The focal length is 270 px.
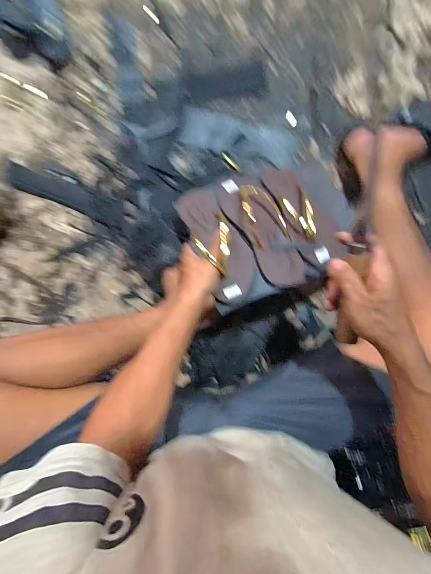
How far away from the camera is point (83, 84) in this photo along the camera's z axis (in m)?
0.575

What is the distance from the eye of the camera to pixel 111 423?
11.63 inches

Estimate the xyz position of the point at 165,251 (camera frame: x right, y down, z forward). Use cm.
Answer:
(-9.5, -6.8, 51.1)

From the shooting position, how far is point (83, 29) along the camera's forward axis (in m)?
0.571

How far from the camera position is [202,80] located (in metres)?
0.578

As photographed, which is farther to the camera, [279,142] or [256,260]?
[279,142]

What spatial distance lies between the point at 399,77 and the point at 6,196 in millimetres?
881

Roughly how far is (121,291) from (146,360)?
27.9cm

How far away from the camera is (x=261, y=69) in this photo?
1.922 feet

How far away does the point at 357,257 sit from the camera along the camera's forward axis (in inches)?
12.28

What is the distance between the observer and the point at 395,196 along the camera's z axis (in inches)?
19.36

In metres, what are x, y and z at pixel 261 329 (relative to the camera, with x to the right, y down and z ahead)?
(0.102, 0.095, 0.591)

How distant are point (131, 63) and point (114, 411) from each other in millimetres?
690

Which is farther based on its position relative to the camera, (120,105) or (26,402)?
(120,105)

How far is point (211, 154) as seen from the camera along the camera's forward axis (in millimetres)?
579

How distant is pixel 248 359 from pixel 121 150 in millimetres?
534

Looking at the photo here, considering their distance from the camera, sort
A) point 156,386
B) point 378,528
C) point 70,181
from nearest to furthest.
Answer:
1. point 378,528
2. point 156,386
3. point 70,181

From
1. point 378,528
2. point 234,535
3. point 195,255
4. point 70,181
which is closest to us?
point 234,535

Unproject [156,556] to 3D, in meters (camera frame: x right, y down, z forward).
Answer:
(-0.037, 0.170, 0.168)

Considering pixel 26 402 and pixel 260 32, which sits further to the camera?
pixel 260 32

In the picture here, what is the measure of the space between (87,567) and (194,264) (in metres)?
0.334

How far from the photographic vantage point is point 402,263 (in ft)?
1.508

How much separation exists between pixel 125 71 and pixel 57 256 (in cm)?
43.0
